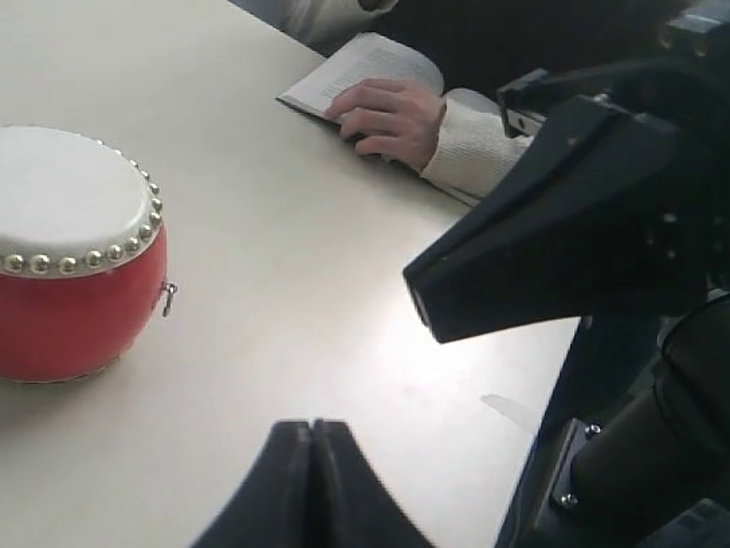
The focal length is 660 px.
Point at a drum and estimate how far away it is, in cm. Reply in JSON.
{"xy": [31, 245], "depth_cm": 31.1}
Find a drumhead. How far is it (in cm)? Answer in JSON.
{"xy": [34, 202], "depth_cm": 32.9}
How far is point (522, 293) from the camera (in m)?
0.210
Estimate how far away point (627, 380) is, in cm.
55.1
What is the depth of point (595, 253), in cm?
20.1
